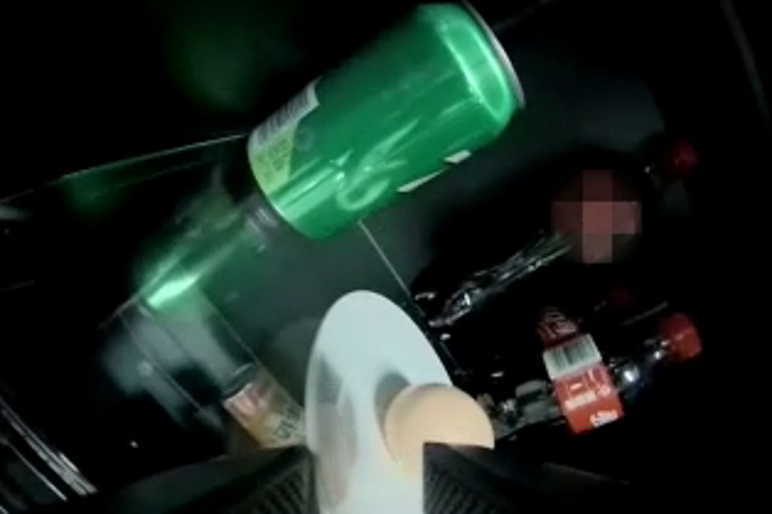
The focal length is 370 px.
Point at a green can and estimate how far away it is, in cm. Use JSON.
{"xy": [424, 94], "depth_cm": 12.7}
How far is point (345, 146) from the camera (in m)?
0.140
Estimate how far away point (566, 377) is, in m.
0.194
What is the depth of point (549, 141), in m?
0.256
